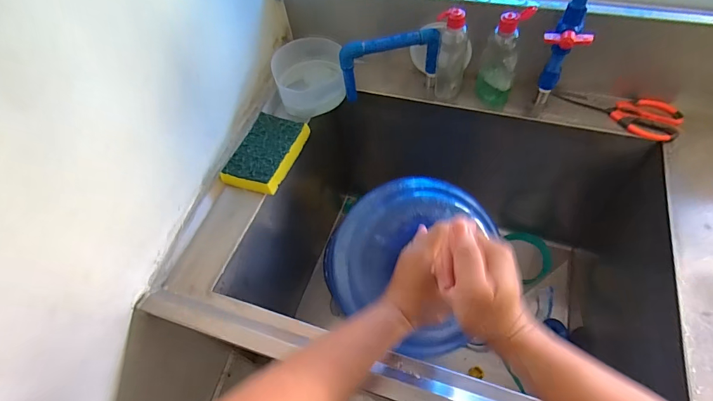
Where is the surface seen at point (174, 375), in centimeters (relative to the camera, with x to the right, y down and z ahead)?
(-30.9, 30.0, 63.8)

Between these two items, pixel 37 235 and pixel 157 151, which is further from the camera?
pixel 157 151

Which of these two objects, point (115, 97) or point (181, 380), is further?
point (181, 380)

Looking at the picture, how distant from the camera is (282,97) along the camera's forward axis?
70.8 cm

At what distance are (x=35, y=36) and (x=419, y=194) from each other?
1.465 ft

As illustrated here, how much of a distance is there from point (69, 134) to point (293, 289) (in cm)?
56.0

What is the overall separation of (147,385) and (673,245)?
79.4cm

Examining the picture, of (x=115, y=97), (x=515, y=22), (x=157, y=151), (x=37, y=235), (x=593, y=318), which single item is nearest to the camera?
(x=37, y=235)

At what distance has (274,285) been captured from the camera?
2.427 ft

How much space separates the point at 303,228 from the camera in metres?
0.883

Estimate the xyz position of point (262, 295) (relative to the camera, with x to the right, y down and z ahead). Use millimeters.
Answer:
(-169, 173, 681)

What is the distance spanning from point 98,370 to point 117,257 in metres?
0.141

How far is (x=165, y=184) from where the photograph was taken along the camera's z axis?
551 millimetres

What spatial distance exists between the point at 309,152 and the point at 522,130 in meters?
0.513

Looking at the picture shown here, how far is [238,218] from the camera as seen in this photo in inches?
23.70

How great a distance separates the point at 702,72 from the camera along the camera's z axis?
2.045ft

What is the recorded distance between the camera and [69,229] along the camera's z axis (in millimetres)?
402

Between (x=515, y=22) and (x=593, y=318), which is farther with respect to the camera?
(x=593, y=318)

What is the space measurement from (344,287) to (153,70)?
1.249ft

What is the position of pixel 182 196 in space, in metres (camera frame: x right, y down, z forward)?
(-0.269, -0.006, 0.587)

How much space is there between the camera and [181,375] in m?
0.654

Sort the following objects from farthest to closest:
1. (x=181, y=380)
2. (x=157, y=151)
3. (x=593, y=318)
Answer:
(x=593, y=318) → (x=181, y=380) → (x=157, y=151)

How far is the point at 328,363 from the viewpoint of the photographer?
338 mm
